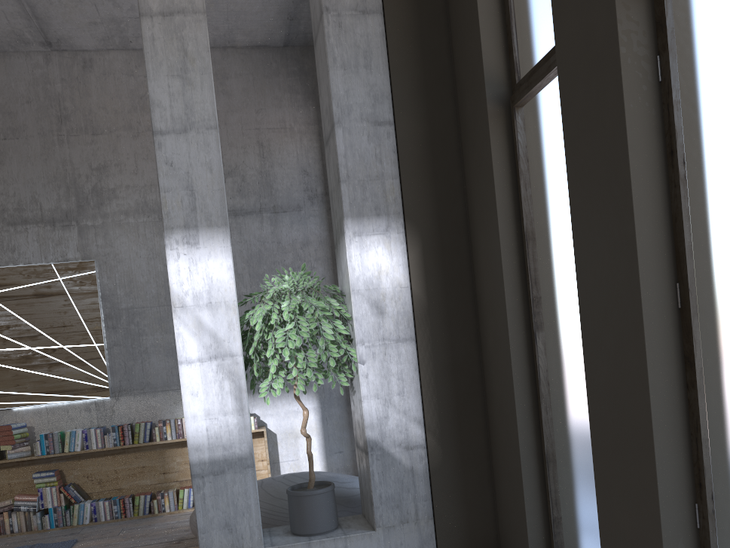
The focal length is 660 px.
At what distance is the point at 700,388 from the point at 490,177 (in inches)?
77.0

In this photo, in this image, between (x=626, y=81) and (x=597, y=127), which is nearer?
(x=626, y=81)

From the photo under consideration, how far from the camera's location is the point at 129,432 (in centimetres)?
694

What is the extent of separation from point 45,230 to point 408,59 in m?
4.71

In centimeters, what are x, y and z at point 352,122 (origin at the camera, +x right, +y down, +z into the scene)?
(-8, -98, 452)

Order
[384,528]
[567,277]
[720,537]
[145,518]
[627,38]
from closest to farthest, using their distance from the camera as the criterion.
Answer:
[720,537], [627,38], [567,277], [384,528], [145,518]

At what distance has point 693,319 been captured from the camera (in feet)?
8.67

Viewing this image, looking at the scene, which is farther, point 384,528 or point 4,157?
point 4,157

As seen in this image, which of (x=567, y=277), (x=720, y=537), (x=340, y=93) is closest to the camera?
(x=720, y=537)

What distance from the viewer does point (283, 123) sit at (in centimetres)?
795

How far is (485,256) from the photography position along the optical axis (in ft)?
14.1

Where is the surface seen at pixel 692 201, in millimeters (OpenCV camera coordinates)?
(1292, -280, 2677)

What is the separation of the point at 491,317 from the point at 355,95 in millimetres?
1708

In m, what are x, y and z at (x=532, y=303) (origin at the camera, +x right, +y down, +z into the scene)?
(1.01, 0.18, 3.99)

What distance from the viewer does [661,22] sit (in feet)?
9.17

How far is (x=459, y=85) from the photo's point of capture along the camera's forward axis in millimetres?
4607

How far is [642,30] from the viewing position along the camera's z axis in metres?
2.82

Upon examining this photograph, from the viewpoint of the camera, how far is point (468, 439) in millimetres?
4394

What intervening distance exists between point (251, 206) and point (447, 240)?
3.75 meters

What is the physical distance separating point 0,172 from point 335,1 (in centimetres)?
465

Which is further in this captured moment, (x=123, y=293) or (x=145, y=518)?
(x=123, y=293)

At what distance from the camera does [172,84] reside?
4.34 m

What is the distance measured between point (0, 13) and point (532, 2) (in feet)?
17.5
